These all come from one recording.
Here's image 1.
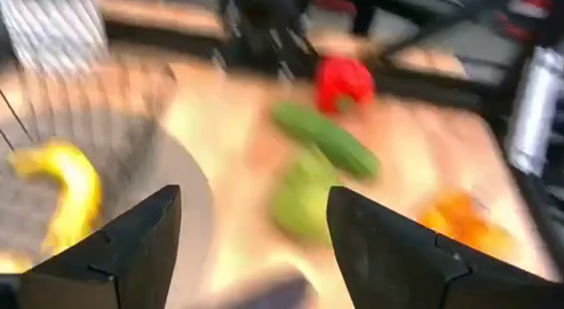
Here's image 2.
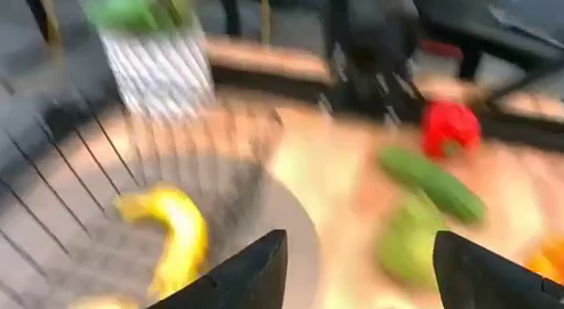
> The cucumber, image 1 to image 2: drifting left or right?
Right
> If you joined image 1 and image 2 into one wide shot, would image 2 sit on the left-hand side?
Yes
